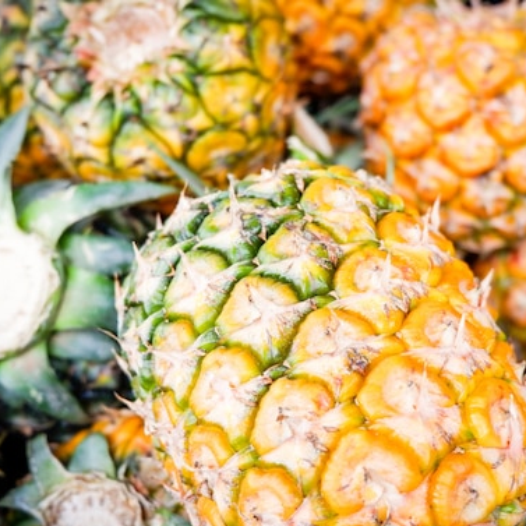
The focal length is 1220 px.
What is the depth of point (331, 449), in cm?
29.3
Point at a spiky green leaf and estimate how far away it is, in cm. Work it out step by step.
Location: (83, 204)
Endpoints: (18, 219), (168, 186)
Size in the image = sqrt((168 - 18)^2 + (219 - 186)^2) = 154 px
Physical size ≈ 4.6 cm
Distance from the camera = focal length * physical size / size in the image = 1220 * 4.6 / 154 = 36.4 cm
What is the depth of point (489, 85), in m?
0.403
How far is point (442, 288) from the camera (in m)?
0.317
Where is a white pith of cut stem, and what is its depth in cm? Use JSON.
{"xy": [4, 295], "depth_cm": 36.5}
